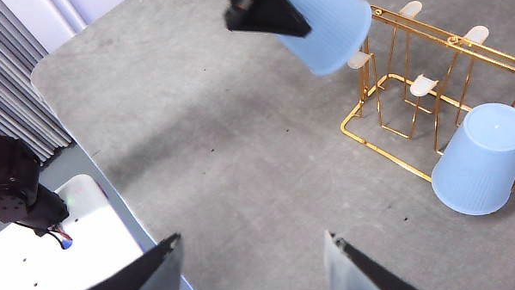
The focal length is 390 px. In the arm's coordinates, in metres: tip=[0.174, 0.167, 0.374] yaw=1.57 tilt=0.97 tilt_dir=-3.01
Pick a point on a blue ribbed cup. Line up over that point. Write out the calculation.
Blue ribbed cup: pixel (474, 174)
Where the gripper would land: below the picture
Offset right in the picture ≈ 0.168 m
Offset up in the picture ≈ 0.165 m
Picture right, in the arm's axes = (cos(yaw), sin(yaw)) = (cos(1.57), sin(1.57)) = (0.001, 1.000)
Picture up, in the arm's axes = (-sin(yaw), cos(yaw)) = (-1.000, 0.001)
Move = offset right · picture right + offset up · picture up = 0.168 · (0.001, 1.000) + 0.165 · (-1.000, 0.001) = (-0.165, 0.168) m
Target = tip + move = (0.174, 0.167) + (-0.165, 0.168) = (0.009, 0.335) m
Distance to move = √((-0.165)² + 0.168²) = 0.235 m
Lined up to begin with (within 0.02 m)? 0.235 ≥ 0.02, so no
